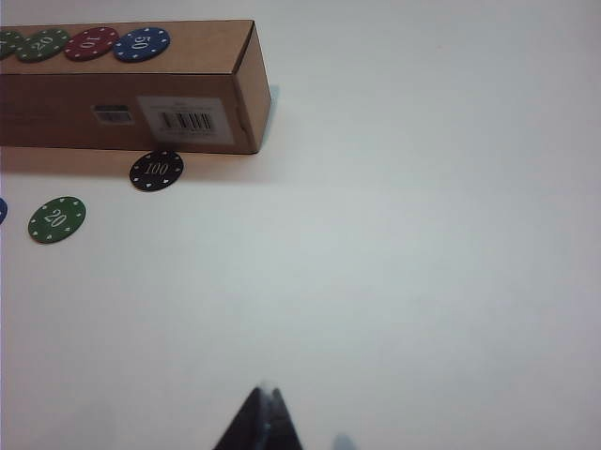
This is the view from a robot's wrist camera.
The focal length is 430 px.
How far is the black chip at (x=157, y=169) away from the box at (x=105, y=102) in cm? 5.5 centimeters
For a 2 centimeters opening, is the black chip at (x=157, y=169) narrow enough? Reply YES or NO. NO
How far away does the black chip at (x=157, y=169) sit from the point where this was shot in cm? 31.4 centimeters
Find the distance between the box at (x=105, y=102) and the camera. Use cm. 29.7 centimeters
